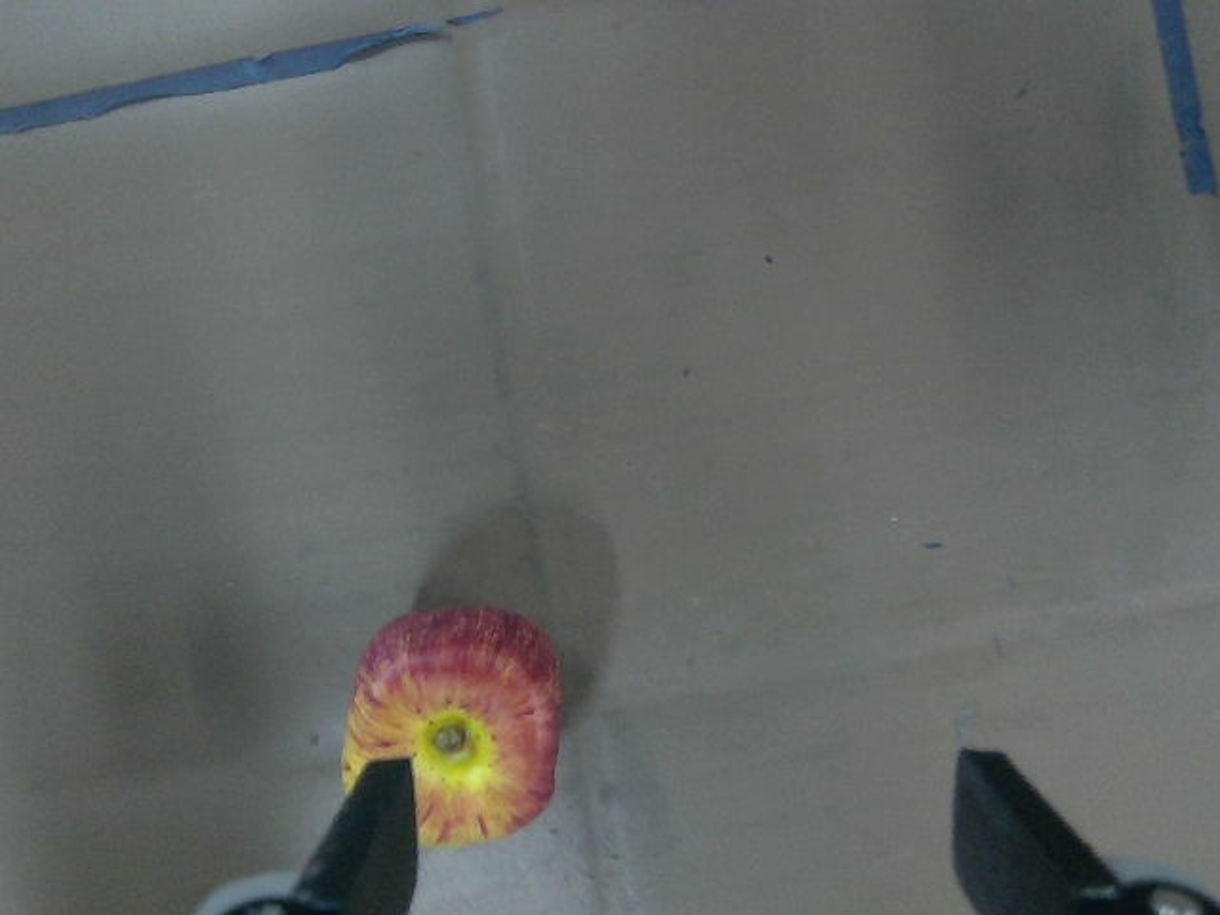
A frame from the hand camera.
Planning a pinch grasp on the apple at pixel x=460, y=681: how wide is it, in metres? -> About 0.059 metres
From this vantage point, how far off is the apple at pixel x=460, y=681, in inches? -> About 9.4 inches
